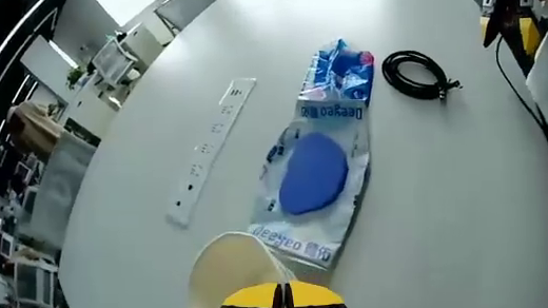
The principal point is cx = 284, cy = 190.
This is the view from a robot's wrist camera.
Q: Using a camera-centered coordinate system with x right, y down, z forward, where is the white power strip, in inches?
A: [-6.3, 1.2, 12.8]
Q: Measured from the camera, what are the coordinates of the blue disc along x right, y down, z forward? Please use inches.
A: [1.3, 0.0, 10.0]
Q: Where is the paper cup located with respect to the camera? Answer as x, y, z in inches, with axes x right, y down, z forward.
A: [-1.2, 1.9, 5.1]
